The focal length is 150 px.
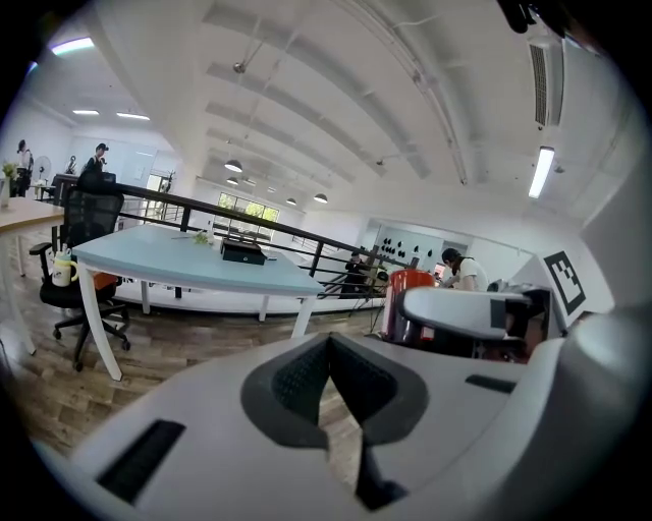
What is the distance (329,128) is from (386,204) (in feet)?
9.465

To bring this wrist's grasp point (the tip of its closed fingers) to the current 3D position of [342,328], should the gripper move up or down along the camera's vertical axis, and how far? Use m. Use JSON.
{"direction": "down", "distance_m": 0.819}

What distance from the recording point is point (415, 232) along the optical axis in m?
5.546

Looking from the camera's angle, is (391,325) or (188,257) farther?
(188,257)

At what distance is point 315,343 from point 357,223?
5.945 meters

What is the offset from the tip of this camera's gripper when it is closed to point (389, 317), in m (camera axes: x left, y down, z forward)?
(-0.046, -0.003, 0.013)

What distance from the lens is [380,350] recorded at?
2.92 inches

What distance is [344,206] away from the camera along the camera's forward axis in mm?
5884

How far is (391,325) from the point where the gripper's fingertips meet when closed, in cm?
4.8

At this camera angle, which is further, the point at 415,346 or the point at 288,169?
the point at 288,169

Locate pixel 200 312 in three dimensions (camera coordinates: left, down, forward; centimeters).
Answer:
(112.7, 47.9, 110.4)

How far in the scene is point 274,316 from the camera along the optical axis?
1.596 metres

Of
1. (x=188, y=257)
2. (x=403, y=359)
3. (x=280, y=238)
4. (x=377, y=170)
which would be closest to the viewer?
(x=403, y=359)

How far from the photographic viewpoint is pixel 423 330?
0.336 ft

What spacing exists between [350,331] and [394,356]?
1982 mm

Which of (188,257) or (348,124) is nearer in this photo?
(188,257)

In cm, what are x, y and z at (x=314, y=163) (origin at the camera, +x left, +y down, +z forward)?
(43.8, -343.5, 494.5)

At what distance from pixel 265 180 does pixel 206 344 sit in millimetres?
6723

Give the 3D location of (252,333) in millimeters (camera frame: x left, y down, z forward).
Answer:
(673, 671, 1234)

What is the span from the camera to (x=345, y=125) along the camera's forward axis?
118.03 inches

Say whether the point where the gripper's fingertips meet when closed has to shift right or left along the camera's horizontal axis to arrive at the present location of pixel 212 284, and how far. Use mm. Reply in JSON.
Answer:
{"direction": "left", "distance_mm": 456}

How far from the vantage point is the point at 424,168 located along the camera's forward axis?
3.396 meters

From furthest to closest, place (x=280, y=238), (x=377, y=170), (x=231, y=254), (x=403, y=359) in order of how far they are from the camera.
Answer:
(x=280, y=238) → (x=377, y=170) → (x=231, y=254) → (x=403, y=359)

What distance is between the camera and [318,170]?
212.77 inches

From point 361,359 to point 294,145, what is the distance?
5429 millimetres

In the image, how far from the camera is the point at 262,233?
6.476 metres

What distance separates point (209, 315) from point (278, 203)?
637.0cm
